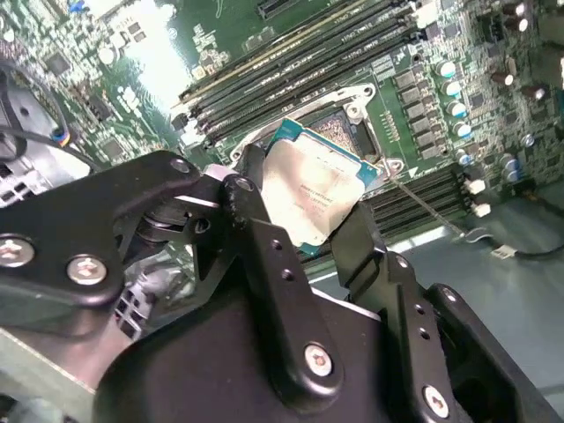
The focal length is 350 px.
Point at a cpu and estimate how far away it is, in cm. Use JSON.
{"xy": [311, 193], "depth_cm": 14.6}
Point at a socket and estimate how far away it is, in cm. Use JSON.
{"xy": [339, 133], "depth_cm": 22.6}
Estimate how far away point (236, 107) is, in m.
0.220
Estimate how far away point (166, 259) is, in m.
0.313
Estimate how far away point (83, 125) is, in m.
0.232
